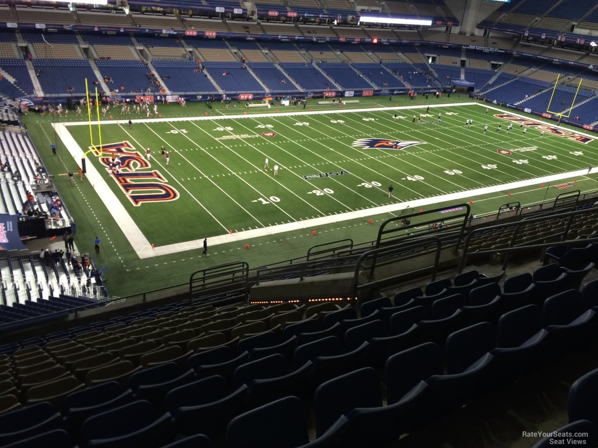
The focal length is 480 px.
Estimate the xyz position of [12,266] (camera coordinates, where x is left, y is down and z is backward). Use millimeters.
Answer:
(10967, 1633, -18266)

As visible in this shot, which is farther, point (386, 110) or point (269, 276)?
point (386, 110)

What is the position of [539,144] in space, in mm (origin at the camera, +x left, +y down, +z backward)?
(-21675, -7159, -43094)

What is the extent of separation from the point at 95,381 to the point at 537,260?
30.3ft

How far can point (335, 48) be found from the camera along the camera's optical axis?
63750mm

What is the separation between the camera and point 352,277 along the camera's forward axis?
30.4ft

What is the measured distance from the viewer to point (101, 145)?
32.5 m

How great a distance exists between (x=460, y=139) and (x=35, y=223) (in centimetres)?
3459

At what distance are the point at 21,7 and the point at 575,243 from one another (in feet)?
178

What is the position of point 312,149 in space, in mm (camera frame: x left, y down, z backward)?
(-980, -5589, -35969)

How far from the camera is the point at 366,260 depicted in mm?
9555

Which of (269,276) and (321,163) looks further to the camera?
(321,163)

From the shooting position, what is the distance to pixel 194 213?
24.8m

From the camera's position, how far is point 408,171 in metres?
33.3

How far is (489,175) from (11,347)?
31.2 metres

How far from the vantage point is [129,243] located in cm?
2161

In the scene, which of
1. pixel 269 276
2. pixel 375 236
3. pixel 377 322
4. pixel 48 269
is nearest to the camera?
pixel 377 322

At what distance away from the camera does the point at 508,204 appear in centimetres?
2269

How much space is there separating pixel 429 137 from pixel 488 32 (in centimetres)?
3970

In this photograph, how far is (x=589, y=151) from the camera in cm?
4216

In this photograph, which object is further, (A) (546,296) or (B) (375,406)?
(A) (546,296)

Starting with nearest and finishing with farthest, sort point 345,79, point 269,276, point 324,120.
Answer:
1. point 269,276
2. point 324,120
3. point 345,79

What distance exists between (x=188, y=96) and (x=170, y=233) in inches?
1109
